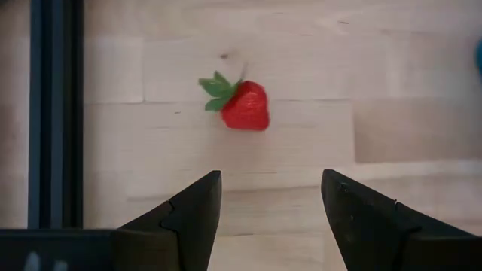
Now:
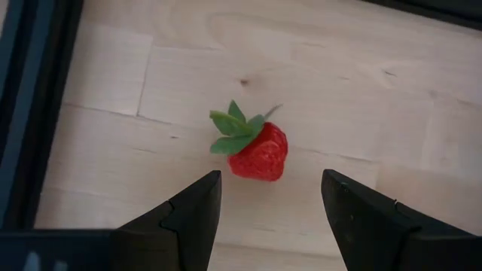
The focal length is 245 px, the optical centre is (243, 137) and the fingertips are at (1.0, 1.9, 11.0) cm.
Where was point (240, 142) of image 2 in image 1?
[227, 98]
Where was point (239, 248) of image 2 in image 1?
[248, 192]
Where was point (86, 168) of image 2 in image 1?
[113, 150]
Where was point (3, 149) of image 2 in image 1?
[50, 146]
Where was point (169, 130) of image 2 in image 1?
[172, 108]
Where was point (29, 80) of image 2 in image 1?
[57, 88]
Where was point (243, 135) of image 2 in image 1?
[229, 94]
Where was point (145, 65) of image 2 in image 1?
[141, 59]
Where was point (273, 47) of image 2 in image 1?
[240, 23]
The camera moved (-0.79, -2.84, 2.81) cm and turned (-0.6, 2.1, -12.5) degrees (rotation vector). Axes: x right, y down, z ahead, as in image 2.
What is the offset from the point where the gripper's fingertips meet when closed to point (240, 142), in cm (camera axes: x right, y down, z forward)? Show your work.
Same point in image 1: (227, 98)
Lens distortion: small
With the camera's turn undone = (227, 98) rotated by (0.6, -2.1, 12.5) degrees = (227, 92)
Shift in y = 92 - 142 = -50 px
Pixels from centre = 92 - 137 = -45 px
Depth = (focal length * move down - pixels from centre * move ahead) / shift = (245 * (-2.84) - (-45) * 2.81) / (-50) = (-695.8 - (-126.45)) / (-50) = -569.35 / (-50) = 11.4 cm
Right of the camera = (x - centre x) * depth / focal length = (240 - 243) * 11.4 / 245 = -0.1 cm
Down from the camera = (y - centre y) * depth / focal length = (142 - 137) * 11.4 / 245 = 0.2 cm
Offset = (right, down, depth) - fingertips = (-0.1, 0.2, 11.4) - (1.0, 1.9, 11.0) = (-1.1, -1.7, 0.4) cm
If I closed now, would that point be between the fingertips? maybe
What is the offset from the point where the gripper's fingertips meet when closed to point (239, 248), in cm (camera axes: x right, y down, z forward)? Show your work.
Same point in image 1: (248, 192)
Lens distortion: small
With the camera's turn undone = (248, 192) rotated by (0.6, -2.1, 12.5) degrees = (227, 188)
Shift in y = 188 - 248 = -60 px
Pixels from centre = 188 - 137 = 51 px
Depth = (focal length * move down - pixels from centre * move ahead) / shift = (245 * (-2.84) - 51 * 2.81) / (-60) = (-695.8 - 143.31) / (-60) = -839.11 / (-60) = 14.0 cm
Right of the camera = (x - centre x) * depth / focal length = (239 - 243) * 14.0 / 245 = -0.2 cm
Down from the camera = (y - centre y) * depth / focal length = (248 - 137) * 14.0 / 245 = 6.3 cm
Offset = (right, down, depth) - fingertips = (-0.2, 6.3, 14.0) - (1.0, 1.9, 11.0) = (-1.2, 4.4, 3.0) cm
If I closed now, would that point be between the fingertips? no
